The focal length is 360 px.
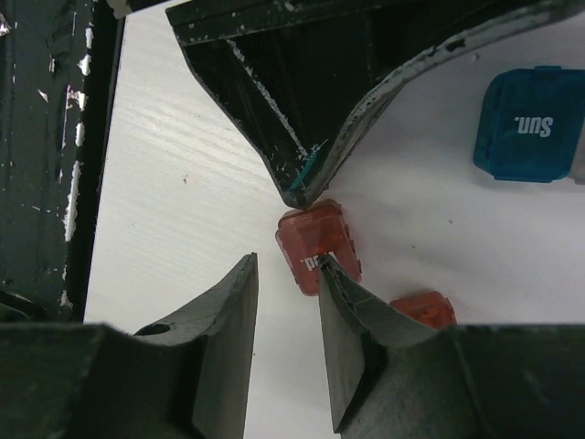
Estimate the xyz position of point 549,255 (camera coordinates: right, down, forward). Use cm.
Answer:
(11.8, 1.6, 16.2)

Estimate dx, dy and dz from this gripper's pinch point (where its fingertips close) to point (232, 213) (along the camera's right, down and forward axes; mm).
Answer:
(-28, -20, 32)

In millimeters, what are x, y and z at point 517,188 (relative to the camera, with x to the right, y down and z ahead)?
(99, -14, 155)

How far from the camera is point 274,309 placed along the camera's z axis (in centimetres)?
19.4

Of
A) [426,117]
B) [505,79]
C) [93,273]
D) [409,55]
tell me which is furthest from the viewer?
[93,273]

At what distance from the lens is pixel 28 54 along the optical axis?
17.1 centimetres

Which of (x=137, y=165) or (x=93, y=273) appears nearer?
(x=137, y=165)

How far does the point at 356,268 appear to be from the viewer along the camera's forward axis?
15.6 cm

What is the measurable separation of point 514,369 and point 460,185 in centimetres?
14.2

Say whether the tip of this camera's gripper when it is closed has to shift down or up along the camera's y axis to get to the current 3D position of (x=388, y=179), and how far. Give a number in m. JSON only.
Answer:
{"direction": "up", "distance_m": 0.036}

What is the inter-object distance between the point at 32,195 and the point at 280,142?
15.5cm

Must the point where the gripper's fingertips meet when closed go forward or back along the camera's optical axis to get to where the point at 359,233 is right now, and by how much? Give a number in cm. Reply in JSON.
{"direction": "forward", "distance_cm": 2.4}

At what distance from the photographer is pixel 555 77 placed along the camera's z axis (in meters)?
0.122

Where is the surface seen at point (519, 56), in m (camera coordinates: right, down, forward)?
(0.090, -0.065, 0.140)

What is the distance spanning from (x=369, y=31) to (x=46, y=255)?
215mm

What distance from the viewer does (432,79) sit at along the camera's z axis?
148 mm

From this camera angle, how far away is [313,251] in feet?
0.504

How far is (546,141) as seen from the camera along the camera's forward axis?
127 millimetres

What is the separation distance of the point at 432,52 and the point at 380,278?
0.131 metres

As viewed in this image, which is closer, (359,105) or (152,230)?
(359,105)

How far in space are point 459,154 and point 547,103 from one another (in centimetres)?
3.7

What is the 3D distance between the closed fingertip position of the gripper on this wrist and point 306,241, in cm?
1.2

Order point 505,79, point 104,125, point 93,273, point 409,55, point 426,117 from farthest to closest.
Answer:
1. point 93,273
2. point 104,125
3. point 426,117
4. point 505,79
5. point 409,55

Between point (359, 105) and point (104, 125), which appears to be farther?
point (104, 125)

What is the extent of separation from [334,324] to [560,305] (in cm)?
14.2

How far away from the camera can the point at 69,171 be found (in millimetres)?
187

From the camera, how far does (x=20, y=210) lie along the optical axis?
19.8 centimetres
